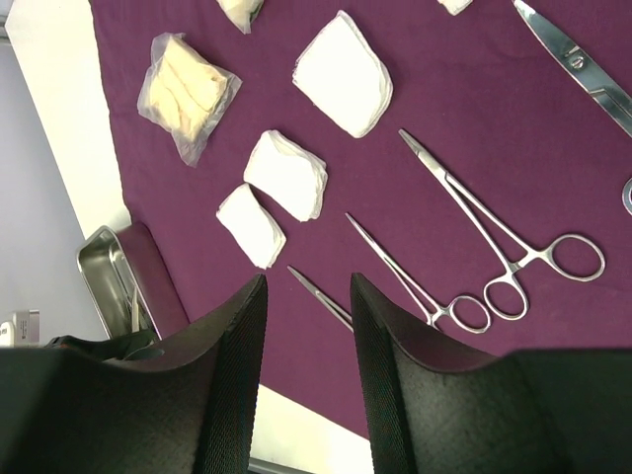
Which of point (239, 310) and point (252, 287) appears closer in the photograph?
point (239, 310)

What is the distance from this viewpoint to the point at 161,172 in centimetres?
42.8

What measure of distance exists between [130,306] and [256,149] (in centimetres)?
38.5

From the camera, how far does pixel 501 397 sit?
37 millimetres

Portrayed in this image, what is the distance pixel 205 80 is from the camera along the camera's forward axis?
0.325m

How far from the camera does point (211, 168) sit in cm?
37.6

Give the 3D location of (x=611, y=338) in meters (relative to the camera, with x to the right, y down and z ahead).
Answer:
(0.166, 0.057, 0.209)

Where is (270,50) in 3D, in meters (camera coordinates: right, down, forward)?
(-0.032, -0.144, 0.297)

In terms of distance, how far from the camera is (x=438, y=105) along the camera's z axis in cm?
23.3

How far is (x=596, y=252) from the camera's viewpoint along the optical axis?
0.665ft

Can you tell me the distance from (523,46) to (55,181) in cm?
70.5

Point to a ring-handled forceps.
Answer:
(321, 295)

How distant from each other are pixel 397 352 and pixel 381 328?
1.6cm

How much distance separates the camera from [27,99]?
25.07 inches

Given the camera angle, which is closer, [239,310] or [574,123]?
[239,310]

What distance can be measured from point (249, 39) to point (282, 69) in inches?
1.67

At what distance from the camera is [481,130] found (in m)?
0.223
